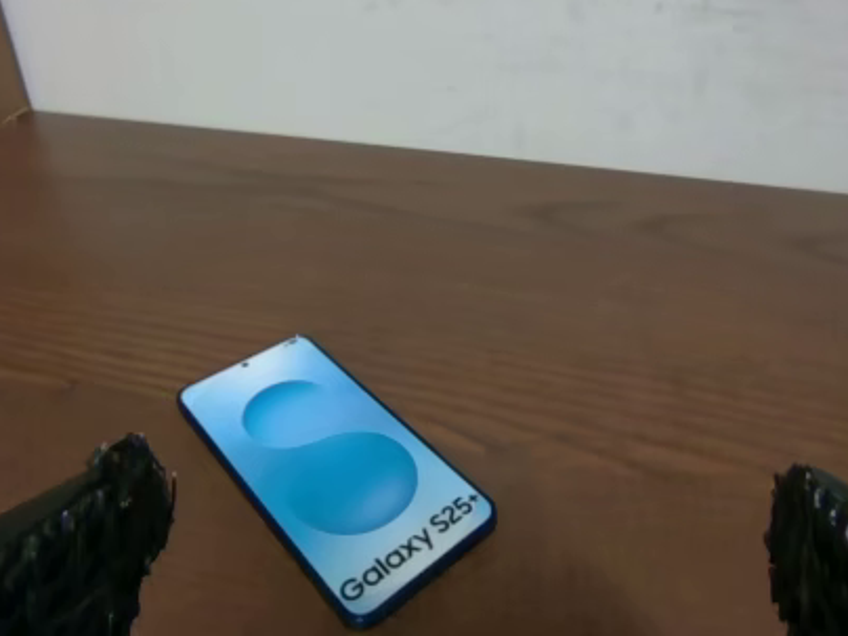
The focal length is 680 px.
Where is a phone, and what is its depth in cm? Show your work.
Pixel: (372, 511)
Edge pixels: (264, 519), (393, 415)
Size in the image = sqrt((393 - 264)^2 + (519 - 415)^2) = 166 px
True size ≈ 7.4 cm
Depth = focal length * true size / size in the image = 680 * 7.4 / 166 = 30.3 cm
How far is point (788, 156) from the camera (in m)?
0.571
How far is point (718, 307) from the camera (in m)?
0.422
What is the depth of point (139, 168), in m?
0.560
